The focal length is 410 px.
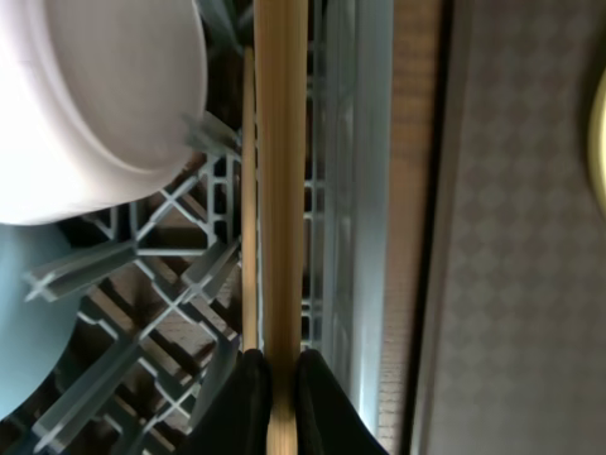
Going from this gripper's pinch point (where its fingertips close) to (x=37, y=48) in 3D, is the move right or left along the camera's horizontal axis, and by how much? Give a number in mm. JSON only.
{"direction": "left", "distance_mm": 54}

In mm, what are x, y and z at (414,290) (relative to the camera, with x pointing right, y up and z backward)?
(62, -35, -233)

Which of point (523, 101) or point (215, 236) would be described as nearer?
point (215, 236)

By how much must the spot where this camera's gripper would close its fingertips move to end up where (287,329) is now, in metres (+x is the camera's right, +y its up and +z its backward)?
(0.004, 0.013, 0.009)

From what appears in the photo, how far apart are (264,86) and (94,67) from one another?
0.207 ft

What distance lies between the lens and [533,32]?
22.1 centimetres

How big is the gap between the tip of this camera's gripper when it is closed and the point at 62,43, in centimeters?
9.4

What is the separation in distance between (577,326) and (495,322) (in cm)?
4.7

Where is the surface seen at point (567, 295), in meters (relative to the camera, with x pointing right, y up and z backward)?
(0.147, -0.038, -0.237)

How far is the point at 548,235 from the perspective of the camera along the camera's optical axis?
23.3 centimetres

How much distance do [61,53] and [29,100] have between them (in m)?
0.014

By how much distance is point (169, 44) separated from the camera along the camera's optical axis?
0.436 feet

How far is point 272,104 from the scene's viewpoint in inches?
2.73

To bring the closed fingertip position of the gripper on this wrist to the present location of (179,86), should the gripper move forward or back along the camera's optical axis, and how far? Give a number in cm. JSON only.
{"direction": "forward", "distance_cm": 4.5}

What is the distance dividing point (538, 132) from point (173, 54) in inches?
7.60

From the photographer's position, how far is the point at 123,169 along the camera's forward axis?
11.9cm

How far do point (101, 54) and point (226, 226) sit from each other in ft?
0.367

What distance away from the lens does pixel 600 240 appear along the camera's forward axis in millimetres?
235

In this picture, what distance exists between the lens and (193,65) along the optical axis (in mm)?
146

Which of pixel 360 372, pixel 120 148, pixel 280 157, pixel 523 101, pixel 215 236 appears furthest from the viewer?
pixel 523 101

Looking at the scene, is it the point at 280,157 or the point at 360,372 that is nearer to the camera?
the point at 280,157

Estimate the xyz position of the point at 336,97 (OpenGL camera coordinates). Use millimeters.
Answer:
(15, 60, -191)

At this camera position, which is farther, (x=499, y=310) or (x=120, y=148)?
(x=499, y=310)

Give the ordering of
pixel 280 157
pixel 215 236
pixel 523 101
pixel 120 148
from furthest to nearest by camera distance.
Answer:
pixel 523 101
pixel 215 236
pixel 120 148
pixel 280 157

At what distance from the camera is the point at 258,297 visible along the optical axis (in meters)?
0.208

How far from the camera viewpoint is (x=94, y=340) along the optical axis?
0.220 meters

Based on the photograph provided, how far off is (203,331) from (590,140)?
0.762 ft
